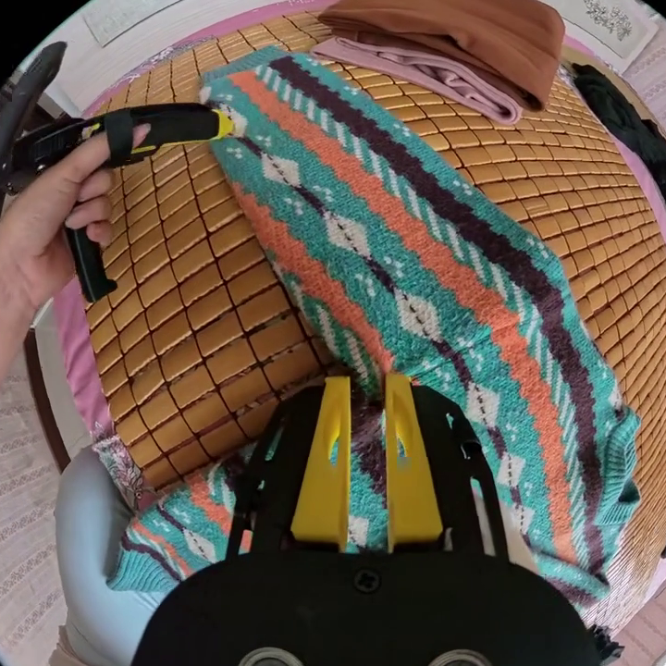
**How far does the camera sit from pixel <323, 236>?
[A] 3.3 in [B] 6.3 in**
B

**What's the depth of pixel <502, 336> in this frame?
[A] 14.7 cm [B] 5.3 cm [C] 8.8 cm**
A

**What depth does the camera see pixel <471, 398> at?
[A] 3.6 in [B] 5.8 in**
B

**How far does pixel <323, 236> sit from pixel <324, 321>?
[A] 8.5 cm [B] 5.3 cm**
B

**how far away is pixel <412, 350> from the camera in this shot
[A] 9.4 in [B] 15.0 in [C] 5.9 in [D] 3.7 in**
C

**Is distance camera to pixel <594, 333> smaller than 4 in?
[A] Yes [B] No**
B

